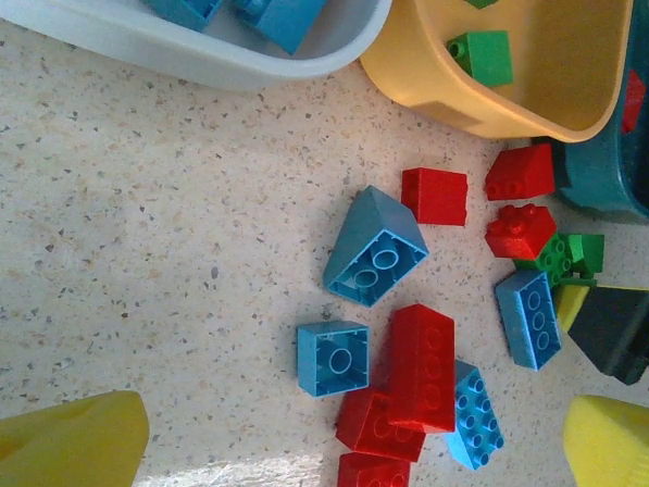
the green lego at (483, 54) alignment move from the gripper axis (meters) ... right 0.08; up 0.07
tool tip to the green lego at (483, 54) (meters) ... 0.24
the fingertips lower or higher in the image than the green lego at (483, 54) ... lower
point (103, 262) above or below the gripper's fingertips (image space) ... above
